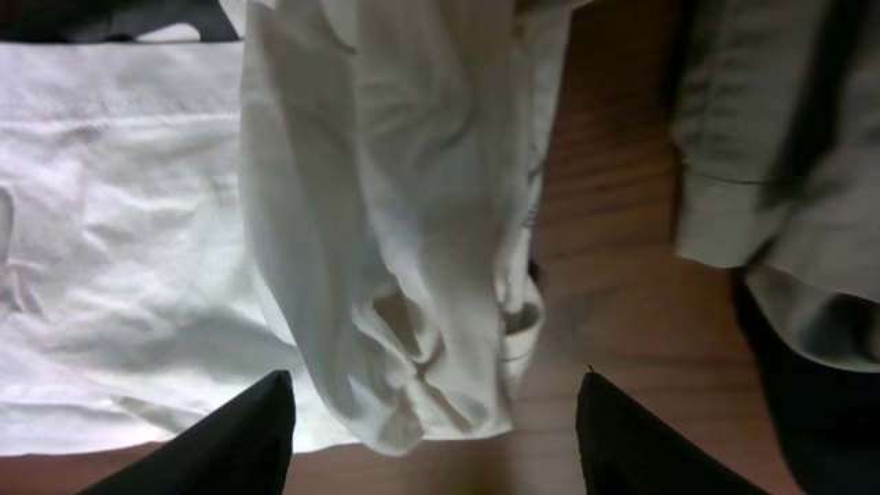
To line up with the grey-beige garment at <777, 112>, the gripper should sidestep right.
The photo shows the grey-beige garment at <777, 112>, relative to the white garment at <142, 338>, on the right.
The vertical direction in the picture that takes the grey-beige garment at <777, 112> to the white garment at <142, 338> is down.
